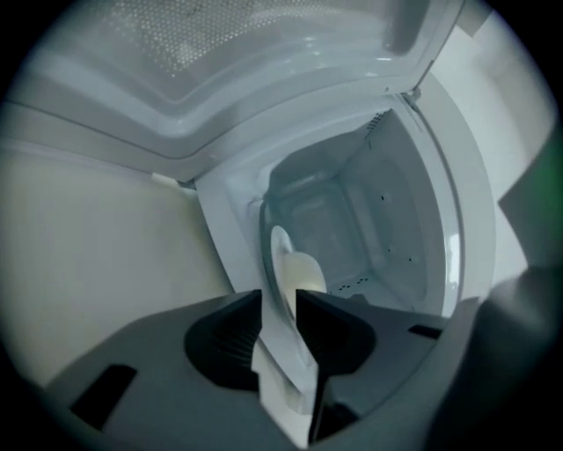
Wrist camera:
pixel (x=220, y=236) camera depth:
5 inches
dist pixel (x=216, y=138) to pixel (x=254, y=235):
4 inches
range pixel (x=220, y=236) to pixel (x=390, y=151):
8 inches
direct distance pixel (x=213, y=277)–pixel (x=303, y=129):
6 inches
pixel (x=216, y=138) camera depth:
3 inches
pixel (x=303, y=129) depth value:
4 inches
